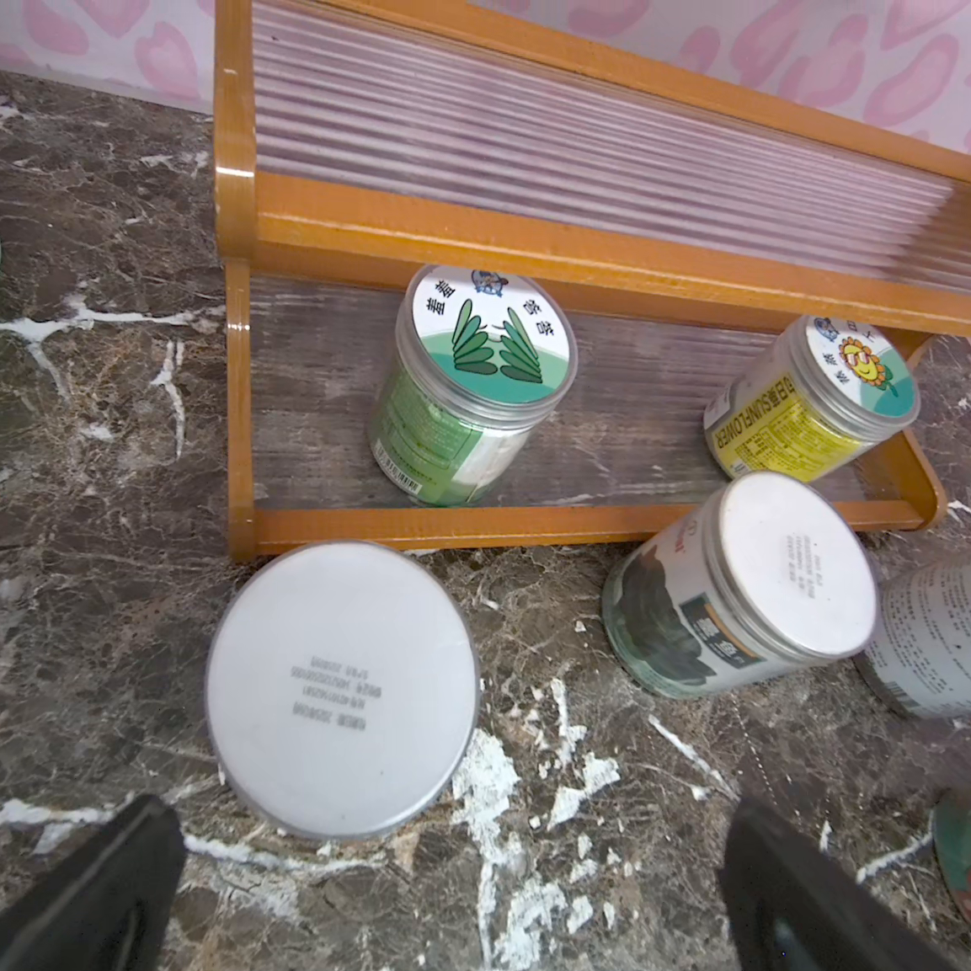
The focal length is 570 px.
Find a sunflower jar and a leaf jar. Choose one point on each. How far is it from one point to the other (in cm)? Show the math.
Sunflower jar: pixel (828, 394), depth ≈ 31.5 cm
Leaf jar: pixel (485, 366), depth ≈ 23.9 cm
Difference across the image ≈ 19.7 cm
Depth difference = 31.5 - 23.9 = 7.6 cm
Total distance = √(difference across the image² + depth difference²) = √(19.7² + 7.6²) = 21.1 cm
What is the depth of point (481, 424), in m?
0.25
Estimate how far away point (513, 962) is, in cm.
24.0
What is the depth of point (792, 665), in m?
0.25
